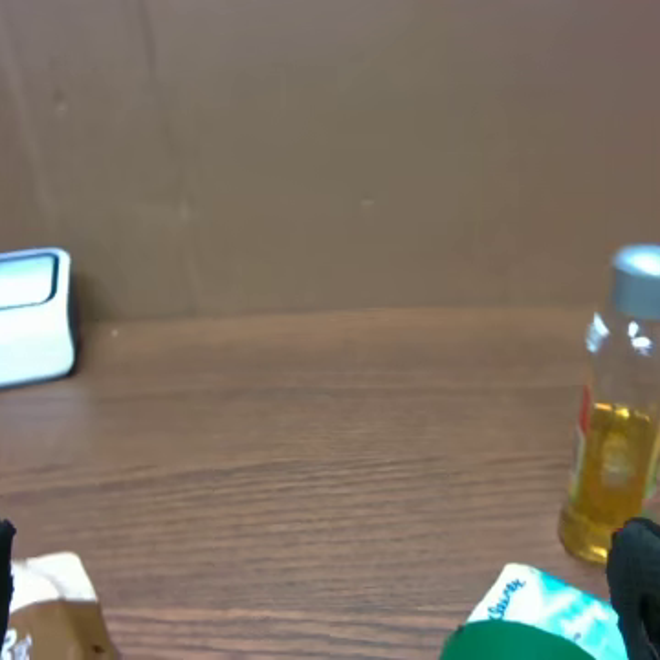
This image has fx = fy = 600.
Measured from the fingertips, the bottle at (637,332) is 22.5 cm away.
